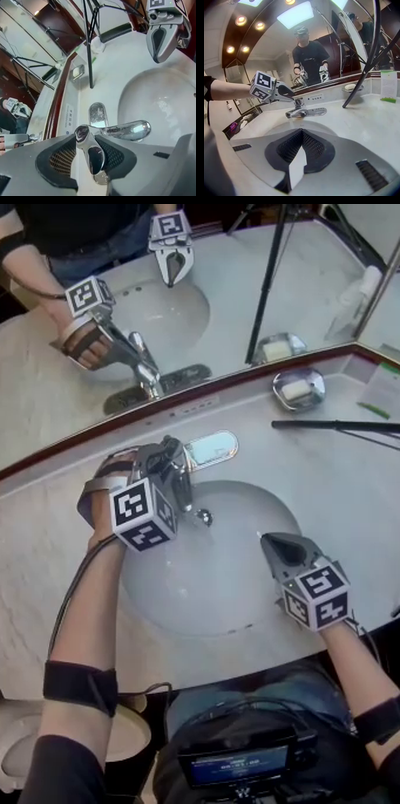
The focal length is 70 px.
> Farther one, the spout at (128, 130) or pixel (26, 59)?
Pixel (26, 59).
> Farther one, pixel (92, 116) or pixel (122, 133)?
Pixel (92, 116).
> Farther one, pixel (75, 71) or pixel (143, 114)?
Pixel (75, 71).
> Along the viewing direction, how far away is pixel (103, 62)? A rough figure will do.
17 inches.
> Work out how far pixel (97, 69) is from the camera's viewpoint. A rough figure will do.
16 inches.
> Estimate the true distance between pixel (103, 62) and the spout at (128, 130). A rough figure will do.
16 inches.
> need distance pixel (92, 116) to pixel (26, 59)
A rough figure will do.
26 inches.
